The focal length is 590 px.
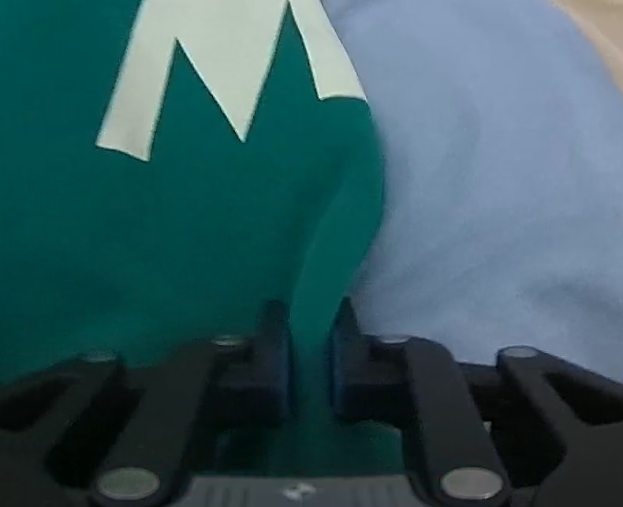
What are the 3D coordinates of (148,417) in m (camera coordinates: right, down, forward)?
(-0.021, 0.022, 0.072)

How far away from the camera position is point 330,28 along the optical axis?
0.18 meters

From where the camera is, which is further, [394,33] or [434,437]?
[394,33]

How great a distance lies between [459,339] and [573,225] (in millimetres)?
44

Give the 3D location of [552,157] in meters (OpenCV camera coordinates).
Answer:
(0.069, -0.026, 0.158)

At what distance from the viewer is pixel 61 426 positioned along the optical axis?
67 millimetres

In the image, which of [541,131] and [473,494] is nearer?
[473,494]

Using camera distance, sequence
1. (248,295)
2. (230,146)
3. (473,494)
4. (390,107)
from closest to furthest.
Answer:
1. (473,494)
2. (248,295)
3. (230,146)
4. (390,107)

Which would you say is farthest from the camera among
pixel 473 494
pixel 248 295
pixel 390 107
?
pixel 390 107

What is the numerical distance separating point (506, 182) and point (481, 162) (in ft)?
0.04

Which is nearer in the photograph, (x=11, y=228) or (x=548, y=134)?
(x=11, y=228)

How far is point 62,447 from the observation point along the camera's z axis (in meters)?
0.07

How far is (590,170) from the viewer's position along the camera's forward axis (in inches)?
5.97

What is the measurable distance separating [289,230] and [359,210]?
1.9cm

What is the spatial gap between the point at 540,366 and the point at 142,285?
91 millimetres

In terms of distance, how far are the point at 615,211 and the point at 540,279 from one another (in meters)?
0.03

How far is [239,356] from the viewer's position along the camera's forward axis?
99 mm

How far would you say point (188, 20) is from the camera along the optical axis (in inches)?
7.19

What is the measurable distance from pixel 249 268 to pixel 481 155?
0.252 ft

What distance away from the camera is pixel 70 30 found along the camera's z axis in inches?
6.83

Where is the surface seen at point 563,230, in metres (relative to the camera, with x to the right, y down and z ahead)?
(0.067, -0.005, 0.146)

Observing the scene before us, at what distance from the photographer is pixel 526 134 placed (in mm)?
165

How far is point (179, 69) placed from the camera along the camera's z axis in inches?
6.76
